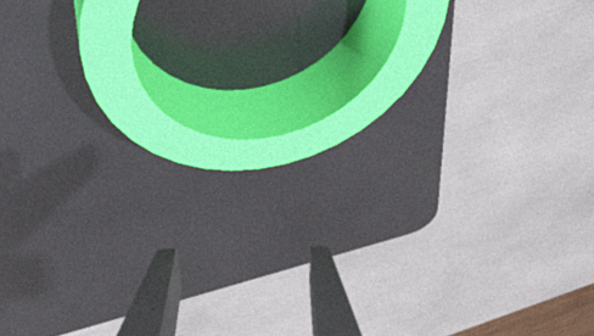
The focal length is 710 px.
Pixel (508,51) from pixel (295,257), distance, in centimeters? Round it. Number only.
12

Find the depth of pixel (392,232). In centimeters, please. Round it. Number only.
31

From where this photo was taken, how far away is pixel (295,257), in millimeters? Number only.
306

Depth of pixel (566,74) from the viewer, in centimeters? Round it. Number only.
27

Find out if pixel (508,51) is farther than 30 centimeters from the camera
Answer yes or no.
no

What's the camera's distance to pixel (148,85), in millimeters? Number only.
199

